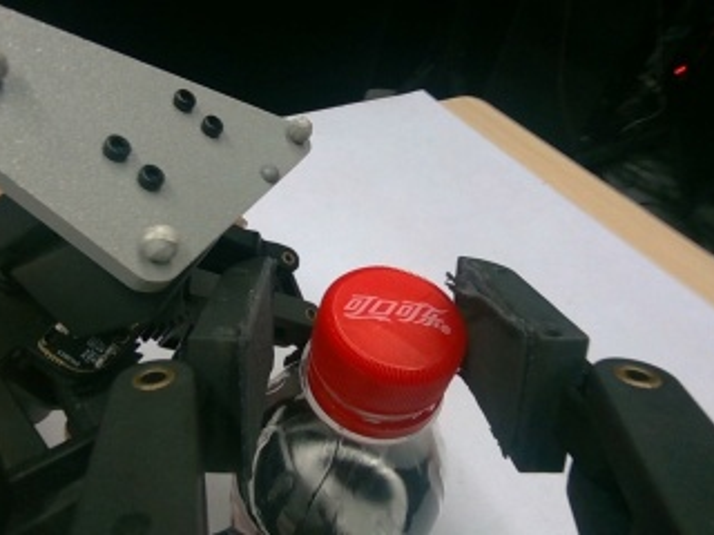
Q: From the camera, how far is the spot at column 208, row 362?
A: About 6.6 cm.
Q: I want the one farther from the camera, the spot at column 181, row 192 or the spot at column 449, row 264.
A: The spot at column 449, row 264.
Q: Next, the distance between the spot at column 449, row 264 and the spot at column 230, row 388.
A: About 33.9 cm.
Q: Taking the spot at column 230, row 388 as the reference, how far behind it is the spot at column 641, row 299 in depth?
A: About 33.2 cm.
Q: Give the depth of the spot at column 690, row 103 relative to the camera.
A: About 177.3 cm.
